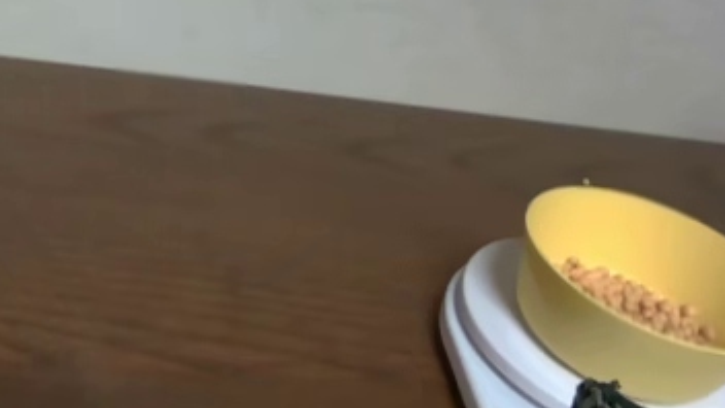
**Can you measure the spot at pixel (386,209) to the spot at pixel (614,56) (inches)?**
about 13.1 in

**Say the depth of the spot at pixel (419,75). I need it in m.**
about 0.646 m

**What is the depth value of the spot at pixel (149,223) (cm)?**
about 39.6 cm

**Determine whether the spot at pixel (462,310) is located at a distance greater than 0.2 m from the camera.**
yes

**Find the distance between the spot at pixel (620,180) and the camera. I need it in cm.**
about 62.0 cm

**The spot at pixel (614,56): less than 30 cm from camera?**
no

